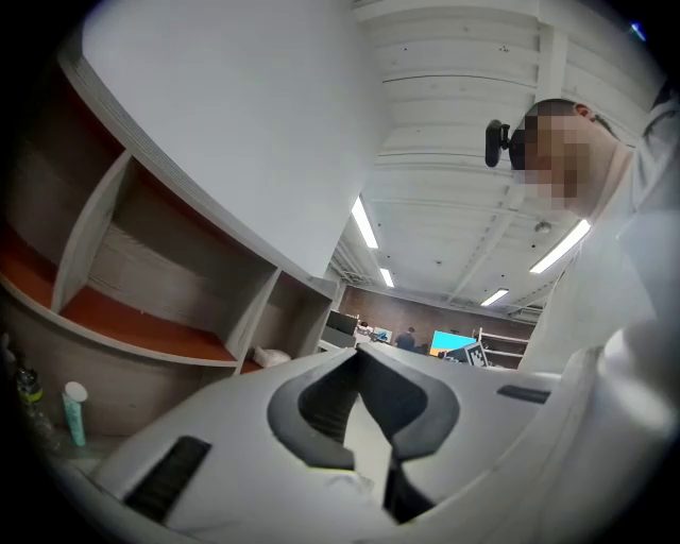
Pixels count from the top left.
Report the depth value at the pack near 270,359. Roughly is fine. 0.4m
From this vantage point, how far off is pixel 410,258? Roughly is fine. 3.2m
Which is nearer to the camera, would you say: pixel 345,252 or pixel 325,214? pixel 325,214
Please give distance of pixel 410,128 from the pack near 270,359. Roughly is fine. 1.8m
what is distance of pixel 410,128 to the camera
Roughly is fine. 1.1m
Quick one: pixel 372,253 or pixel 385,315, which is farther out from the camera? pixel 385,315
